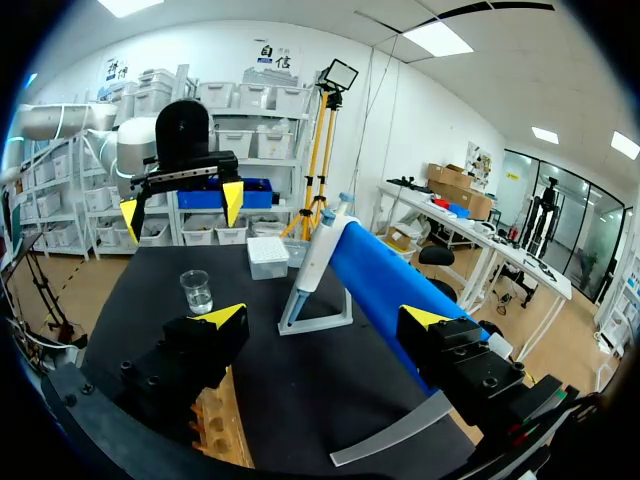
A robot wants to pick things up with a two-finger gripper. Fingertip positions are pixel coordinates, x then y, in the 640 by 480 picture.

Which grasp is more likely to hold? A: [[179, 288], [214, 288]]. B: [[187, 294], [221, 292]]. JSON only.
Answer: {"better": "A", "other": "finger_hits_object"}

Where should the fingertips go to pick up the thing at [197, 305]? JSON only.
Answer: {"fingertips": [[179, 292], [214, 284]]}

